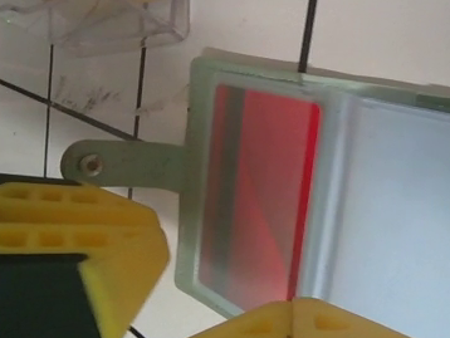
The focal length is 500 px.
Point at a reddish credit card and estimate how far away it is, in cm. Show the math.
Position in the image: (264, 137)
Edge pixels: (241, 306), (269, 93)
Apparent size = sqrt((269 - 241)^2 + (306 - 93)^2) = 215 px
True size: about 8.6 cm
Distance = focal length * true size / apparent size = 500 * 8.6 / 215 = 20.0 cm
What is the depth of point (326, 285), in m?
0.169
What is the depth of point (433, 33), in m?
0.144
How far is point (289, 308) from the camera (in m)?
0.085
